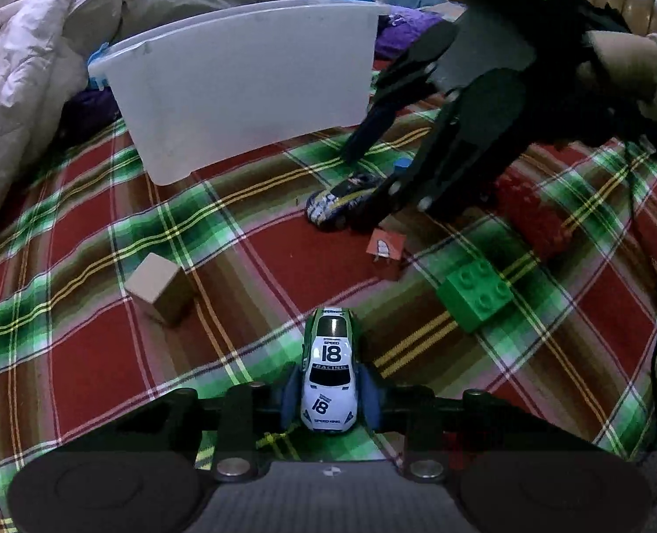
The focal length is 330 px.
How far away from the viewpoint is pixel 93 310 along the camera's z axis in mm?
182

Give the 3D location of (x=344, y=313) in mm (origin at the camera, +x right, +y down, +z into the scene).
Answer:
(8, 23, 155)

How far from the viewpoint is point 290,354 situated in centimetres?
16.0

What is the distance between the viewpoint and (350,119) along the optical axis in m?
0.32

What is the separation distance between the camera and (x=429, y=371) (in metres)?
0.15

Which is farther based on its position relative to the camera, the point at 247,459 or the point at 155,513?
the point at 247,459

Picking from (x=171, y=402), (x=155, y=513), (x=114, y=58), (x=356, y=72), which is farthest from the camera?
(x=356, y=72)

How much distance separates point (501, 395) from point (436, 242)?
104 millimetres

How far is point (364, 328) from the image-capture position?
0.553ft

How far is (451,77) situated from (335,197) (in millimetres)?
109

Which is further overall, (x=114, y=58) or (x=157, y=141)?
(x=157, y=141)

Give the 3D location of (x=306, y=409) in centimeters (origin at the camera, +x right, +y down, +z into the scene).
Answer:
(-1.0, 6.2, 13.3)

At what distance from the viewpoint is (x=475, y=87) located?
5.44 inches

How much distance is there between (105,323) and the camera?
17.6 cm

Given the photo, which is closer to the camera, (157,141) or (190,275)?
(190,275)

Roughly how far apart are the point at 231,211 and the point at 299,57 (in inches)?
5.78

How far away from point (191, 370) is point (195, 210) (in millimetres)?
133

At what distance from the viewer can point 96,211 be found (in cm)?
25.2

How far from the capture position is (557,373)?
15.0cm

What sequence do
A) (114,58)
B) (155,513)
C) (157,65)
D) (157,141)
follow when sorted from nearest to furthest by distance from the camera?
(155,513) < (114,58) < (157,65) < (157,141)

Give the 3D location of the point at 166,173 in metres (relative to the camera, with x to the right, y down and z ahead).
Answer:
(-0.145, -0.087, 0.263)

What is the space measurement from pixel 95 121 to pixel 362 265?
0.50 meters

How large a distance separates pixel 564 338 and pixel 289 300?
17.3 centimetres
